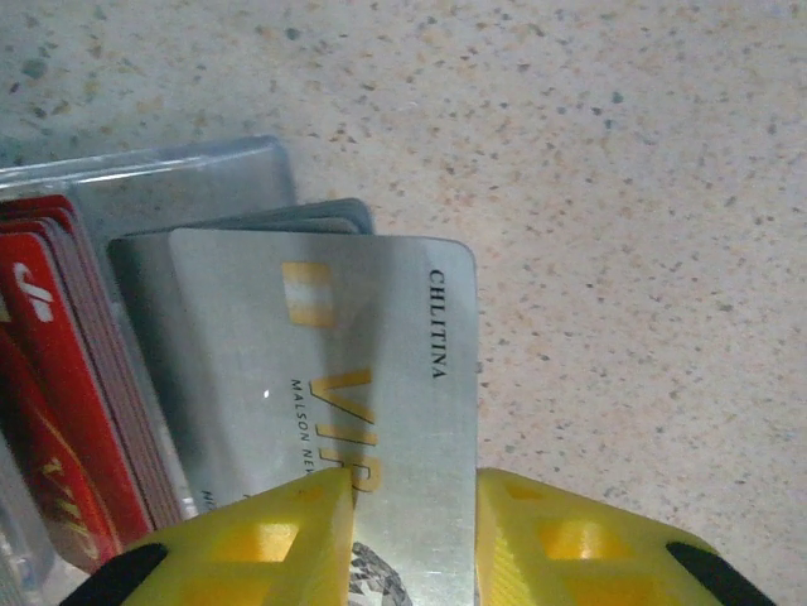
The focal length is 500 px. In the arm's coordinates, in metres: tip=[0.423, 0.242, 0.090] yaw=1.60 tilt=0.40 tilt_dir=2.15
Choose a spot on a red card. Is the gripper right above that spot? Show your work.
Red card: pixel (40, 327)
Spot straight below the gripper: (412, 491)
Offset right in the picture ≈ -0.060 m
Offset up in the picture ≈ 0.034 m
Picture right, in the arm's axes = (cos(yaw), sin(yaw)) = (cos(1.60), sin(1.60)) = (-0.029, 1.000)
Picture up, in the arm's axes = (-sin(yaw), cos(yaw)) = (-1.000, -0.029)
Move = offset right * picture right + offset up * picture up = -0.060 * (-0.029, 1.000) + 0.034 * (-1.000, -0.029) = (-0.032, -0.061) m
Target = tip + move = (0.423, 0.242) + (-0.032, -0.061) = (0.391, 0.181) m
Length of the move = sqrt((-0.032)^2 + (-0.061)^2) = 0.069 m
Lined up (within 0.02 m)? 0.069 >= 0.02, so no
